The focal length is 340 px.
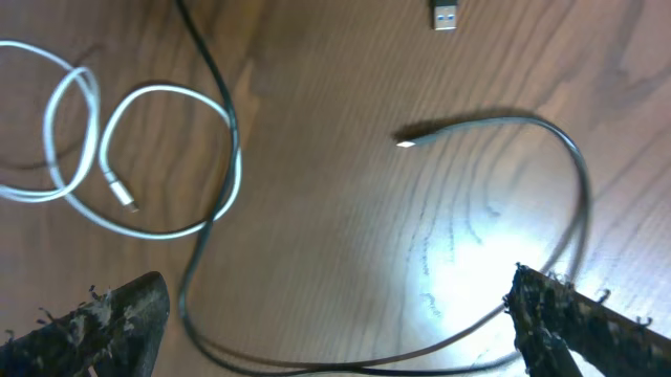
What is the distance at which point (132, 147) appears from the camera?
0.238 m

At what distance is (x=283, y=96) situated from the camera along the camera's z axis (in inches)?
9.00

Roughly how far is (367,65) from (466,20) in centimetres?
6.9

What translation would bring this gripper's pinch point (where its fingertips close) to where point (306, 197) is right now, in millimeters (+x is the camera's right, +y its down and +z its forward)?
(-18, -27, 148)

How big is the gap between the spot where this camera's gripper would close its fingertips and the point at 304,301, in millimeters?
173

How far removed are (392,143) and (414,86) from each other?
4.1cm

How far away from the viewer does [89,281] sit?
0.259m

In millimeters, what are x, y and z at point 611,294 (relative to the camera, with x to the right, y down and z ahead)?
(210, 81, 254)

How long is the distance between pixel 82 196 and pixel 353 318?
8.68 inches

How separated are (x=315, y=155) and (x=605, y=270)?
0.758 ft

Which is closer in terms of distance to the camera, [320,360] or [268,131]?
[268,131]

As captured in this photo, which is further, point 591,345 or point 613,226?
point 613,226

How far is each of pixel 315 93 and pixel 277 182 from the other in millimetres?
67

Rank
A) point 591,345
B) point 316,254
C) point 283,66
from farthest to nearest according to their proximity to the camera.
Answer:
point 316,254 > point 283,66 > point 591,345

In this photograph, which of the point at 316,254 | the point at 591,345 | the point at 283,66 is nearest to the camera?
the point at 591,345

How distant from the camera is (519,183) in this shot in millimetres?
238

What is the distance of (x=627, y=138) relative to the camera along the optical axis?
0.230m

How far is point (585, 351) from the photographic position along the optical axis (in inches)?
2.57

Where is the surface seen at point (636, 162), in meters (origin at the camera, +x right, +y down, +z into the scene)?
(0.211, -0.017, 0.233)

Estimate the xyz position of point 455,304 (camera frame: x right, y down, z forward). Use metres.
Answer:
(0.094, 0.089, 0.257)

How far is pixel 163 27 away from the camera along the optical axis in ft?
0.726

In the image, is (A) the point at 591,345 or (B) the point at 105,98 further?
(B) the point at 105,98

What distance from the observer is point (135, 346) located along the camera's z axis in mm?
80

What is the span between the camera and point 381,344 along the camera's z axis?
0.265 metres

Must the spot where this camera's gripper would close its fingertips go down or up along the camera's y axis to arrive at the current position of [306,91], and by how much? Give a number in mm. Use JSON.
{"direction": "up", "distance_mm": 99}

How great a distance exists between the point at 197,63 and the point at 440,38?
161 millimetres

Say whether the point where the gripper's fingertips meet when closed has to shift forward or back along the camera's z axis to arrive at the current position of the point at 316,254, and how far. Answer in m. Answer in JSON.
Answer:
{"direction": "forward", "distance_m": 0.156}
